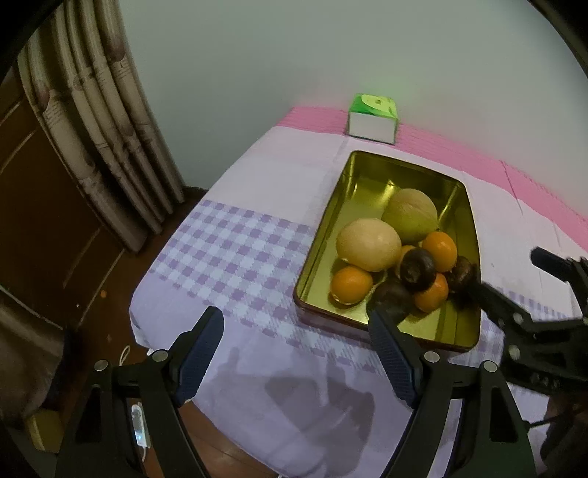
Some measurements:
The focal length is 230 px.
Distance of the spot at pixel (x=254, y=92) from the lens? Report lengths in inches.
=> 20.2 in
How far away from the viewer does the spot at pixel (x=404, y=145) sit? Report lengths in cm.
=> 37.9 cm
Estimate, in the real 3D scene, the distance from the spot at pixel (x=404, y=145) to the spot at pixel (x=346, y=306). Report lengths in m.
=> 0.354 m
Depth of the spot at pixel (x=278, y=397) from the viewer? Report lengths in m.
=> 0.170 m
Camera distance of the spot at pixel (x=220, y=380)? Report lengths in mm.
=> 179 mm
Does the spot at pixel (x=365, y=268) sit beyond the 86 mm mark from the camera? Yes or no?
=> Yes
